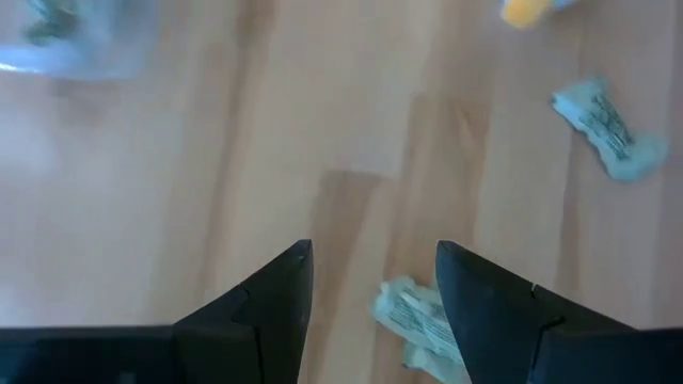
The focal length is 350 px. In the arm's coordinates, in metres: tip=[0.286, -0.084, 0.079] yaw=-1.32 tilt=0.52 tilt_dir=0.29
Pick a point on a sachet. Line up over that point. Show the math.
Sachet: at (419, 318)
Where the gripper would land: (368, 254)
Gap right in the image ≈ 0.027 m
Gap up in the image ≈ -0.033 m
Image right, in the arm's axes = (cos(yaw), sin(yaw)) = (cos(-1.32), sin(-1.32)) = (0.248, -0.969)
Image up, in the arm's axes = (-sin(yaw), cos(yaw)) = (0.969, 0.248)
Move = gap right * image right + gap up * image up = 0.027 * (0.248, -0.969) + (-0.033) * (0.969, 0.248) = (-0.025, -0.034) m
Goal = tip + move = (0.286, -0.084) + (-0.025, -0.034) = (0.261, -0.118) m
Length of the move = sqrt((-0.025)^2 + (-0.034)^2) = 0.042 m
Already lined up (within 0.02 m)? 0.042 >= 0.02, so no
